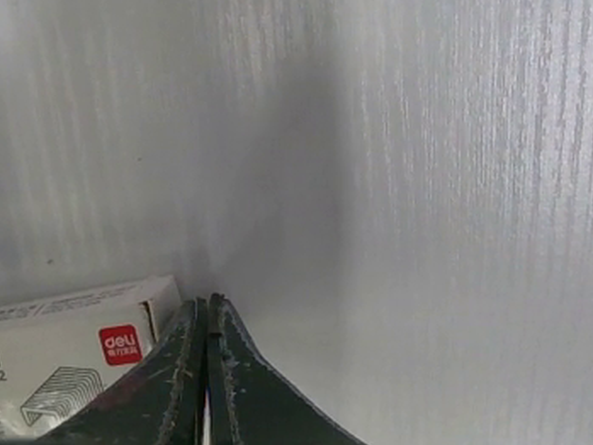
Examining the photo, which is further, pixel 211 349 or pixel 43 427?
pixel 43 427

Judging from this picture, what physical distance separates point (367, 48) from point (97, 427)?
8.5 cm

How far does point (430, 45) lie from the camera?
0.126 m

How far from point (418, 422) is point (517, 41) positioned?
0.274 ft

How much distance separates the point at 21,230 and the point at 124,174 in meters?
0.030

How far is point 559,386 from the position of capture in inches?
5.75

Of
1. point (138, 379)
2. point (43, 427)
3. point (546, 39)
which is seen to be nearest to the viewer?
point (138, 379)

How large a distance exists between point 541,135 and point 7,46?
0.356 ft

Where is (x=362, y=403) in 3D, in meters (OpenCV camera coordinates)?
(0.015, 0.041, 0.153)

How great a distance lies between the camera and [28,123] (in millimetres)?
140

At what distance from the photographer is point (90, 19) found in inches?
5.16

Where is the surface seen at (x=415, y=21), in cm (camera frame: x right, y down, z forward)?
(2.2, -3.7, 12.5)

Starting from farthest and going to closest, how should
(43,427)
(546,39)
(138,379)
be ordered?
(43,427), (546,39), (138,379)

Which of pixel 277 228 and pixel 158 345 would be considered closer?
pixel 158 345

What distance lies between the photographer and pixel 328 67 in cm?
12.9

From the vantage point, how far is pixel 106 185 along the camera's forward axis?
0.143 m

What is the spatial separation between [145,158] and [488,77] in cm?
7.0

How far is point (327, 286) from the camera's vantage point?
0.145 m

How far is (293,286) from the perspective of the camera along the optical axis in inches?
5.73

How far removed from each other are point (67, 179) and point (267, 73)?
0.051m

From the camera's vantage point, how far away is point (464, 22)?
0.407 feet

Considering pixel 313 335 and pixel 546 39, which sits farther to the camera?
pixel 313 335

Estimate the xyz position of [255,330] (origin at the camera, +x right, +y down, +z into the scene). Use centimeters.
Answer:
(-0.9, 2.4, 15.0)
